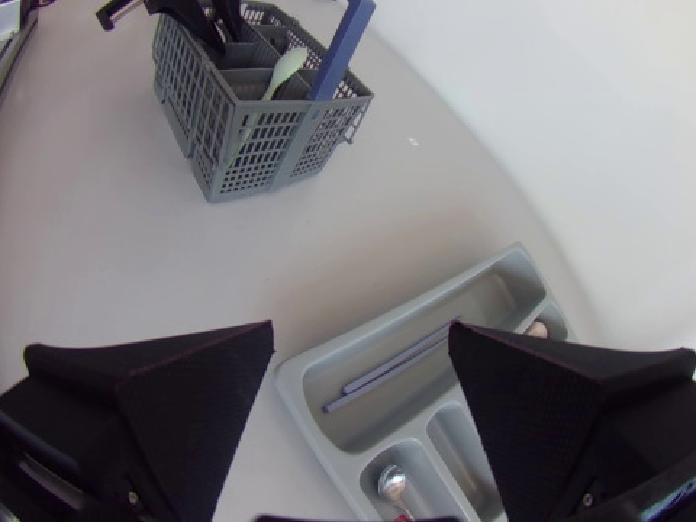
Query: Please identify which of the thin knife at (386, 376) and the basket at (255, 116) is nearest the camera. Reply in plain English.
Result: The nearer one is the basket.
Query: Can you tell how far pixel (302, 419) is from the camera? Measure in cm. Reply in plain English.
Result: That's 19.8 cm.
Query: Camera distance of pixel (354, 150)? Measure in cm. Reply in plain English.
Result: Estimated at 43.3 cm.
Query: Give me the depth of pixel (329, 205). Measure in cm. Reply in plain English.
Result: Estimated at 35.7 cm.
Query: Using depth, how far is the thin knife at (386, 376) from the basket at (255, 116)? Measure in cm. Reply in plain English.
Result: I'd say 23.6 cm.
Query: Quick check: how far is pixel (184, 186) from pixel (302, 419)? Measure in cm. Reply in plain English.
Result: About 22.9 cm.
